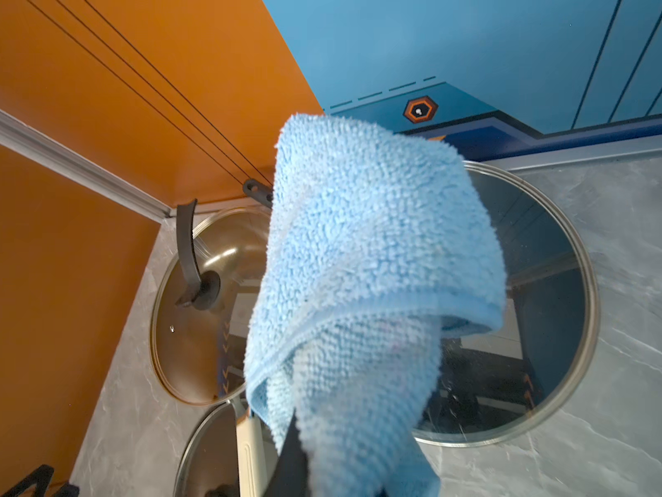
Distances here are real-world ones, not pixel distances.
Pixel 305,413 and pixel 158,474 sit about 632 mm from each other.
Looking at pixel 158,474 and pixel 348,275, the camera sits closer to pixel 348,275.
Pixel 139,113 has a depth from the camera of 478 mm.
The distance from pixel 133,461 to pixel 58,399 is 244 mm.
